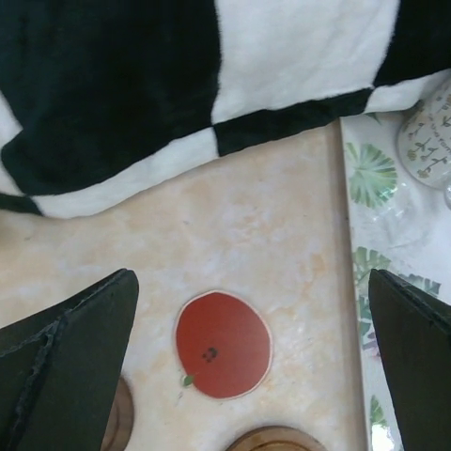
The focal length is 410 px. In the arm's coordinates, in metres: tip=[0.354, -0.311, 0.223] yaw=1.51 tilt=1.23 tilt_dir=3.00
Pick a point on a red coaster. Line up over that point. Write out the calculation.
Red coaster: pixel (223, 340)
Going straight down, the gripper lands at: (197, 332)
Gap right in the image ≈ 0.021 m
Gap up in the image ≈ -0.007 m
Image right, in the arm's axes = (cos(yaw), sin(yaw)) = (cos(1.51), sin(1.51)) = (0.061, 0.998)
Image up, in the arm's axes = (-sin(yaw), cos(yaw)) = (-0.998, 0.061)
Move = gap right × image right + gap up × image up = 0.021 × (0.061, 0.998) + (-0.007) × (-0.998, 0.061) = (0.008, 0.021) m
Goal = tip + move = (0.354, -0.311) + (0.008, 0.021) = (0.362, -0.290) m
Length of the move = √(0.008² + 0.021²) = 0.022 m
Lined up already (within 0.02 m)? 0.022 ≥ 0.02, so no
